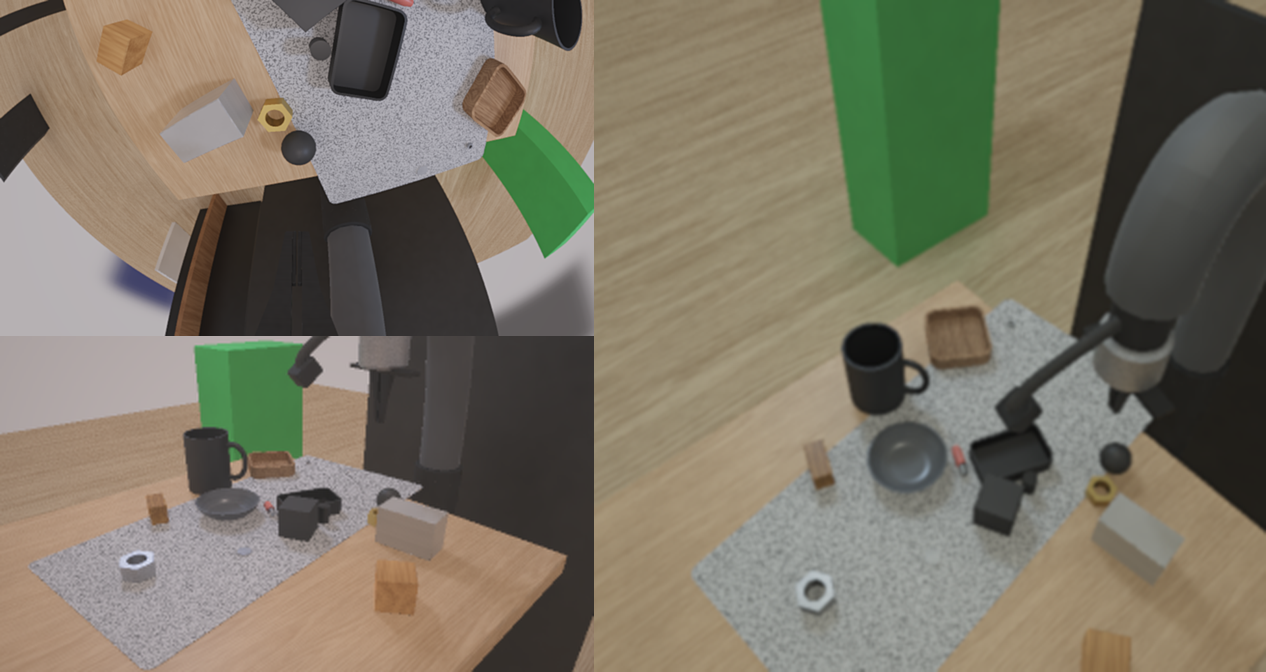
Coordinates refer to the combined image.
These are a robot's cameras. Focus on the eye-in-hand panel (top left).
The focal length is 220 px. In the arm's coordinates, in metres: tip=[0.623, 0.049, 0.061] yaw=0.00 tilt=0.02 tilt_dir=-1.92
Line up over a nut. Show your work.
Nut: pixel (275, 122)
Where the gripper would land: (298, 114)
Gap right in the picture ≈ -0.026 m
Gap up in the picture ≈ -0.006 m
Picture right, in the arm's axes = (cos(yaw), sin(yaw)) = (cos(0.00), sin(0.00)) = (1.000, 0.000)
Picture up, in the arm's axes = (-sin(yaw), cos(yaw)) = (0.000, 1.000)
Move = gap right × picture right + gap up × picture up = -0.026 × (1.000, 0.000) + (-0.006) × (0.000, 1.000) = (-0.026, -0.006) m
Goal = tip + move = (0.623, 0.049) + (-0.026, -0.006) = (0.597, 0.043) m
Length of the move = √((-0.026)² + (-0.006)²) = 0.027 m
Lined up before the move (within 0.02 m)? 0.027 ≥ 0.02, so no
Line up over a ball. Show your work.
Ball: pixel (298, 148)
Where the gripper would land: (298, 114)
Gap right in the picture ≈ 0.000 m
Gap up in the picture ≈ -0.020 m
Picture right, in the arm's axes = (cos(yaw), sin(yaw)) = (cos(0.00), sin(0.00)) = (1.000, 0.000)
Picture up, in the arm's axes = (-sin(yaw), cos(yaw)) = (0.000, 1.000)
Move = gap right × picture right + gap up × picture up = 0.000 × (1.000, 0.000) + (-0.020) × (0.000, 1.000) = (0.000, -0.020) m
Goal = tip + move = (0.623, 0.049) + (0.000, -0.020) = (0.623, 0.029) m
Length of the move = √(0.000² + (-0.020)²) = 0.02000 m
Lined up before the move (within 0.02 m)? 0.02000 ≥ 0.02, so no
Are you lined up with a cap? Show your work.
Cap: pixel (319, 48)
Where the gripper would land: (298, 114)
Gap right in the picture ≈ 0.018 m
Gap up in the picture ≈ 0.079 m
Picture right, in the arm's axes = (cos(yaw), sin(yaw)) = (cos(0.00), sin(0.00)) = (1.000, 0.000)
Picture up, in the arm's axes = (-sin(yaw), cos(yaw)) = (0.000, 1.000)
Move = gap right × picture right + gap up × picture up = 0.018 × (1.000, 0.000) + 0.079 × (0.000, 1.000) = (0.018, 0.079) m
Goal = tip + move = (0.623, 0.049) + (0.018, 0.079) = (0.641, 0.128) m
Length of the move = √(0.018² + 0.079²) = 0.081 m
Lined up (within 0.02 m)? 0.081 ≥ 0.02, so no
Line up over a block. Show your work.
Block: pixel (209, 122)
Where the gripper would land: (298, 114)
Gap right in the picture ≈ -0.081 m
Gap up in the picture ≈ 0.024 m (measured in the arm's xy plane; from this camera angle, the point appears below the landing spot)
Picture right, in the arm's axes = (cos(yaw), sin(yaw)) = (cos(0.00), sin(0.00)) = (1.000, 0.000)
Picture up, in the arm's axes = (-sin(yaw), cos(yaw)) = (0.000, 1.000)
Move = gap right × picture right + gap up × picture up = -0.081 × (1.000, 0.000) + 0.024 × (0.000, 1.000) = (-0.081, 0.024) m
Goal = tip + move = (0.623, 0.049) + (-0.081, 0.024) = (0.542, 0.073) m
Length of the move = √((-0.081)² + 0.024²) = 0.084 m
Lined up before the move (within 0.02 m)? 0.084 ≥ 0.02, so no
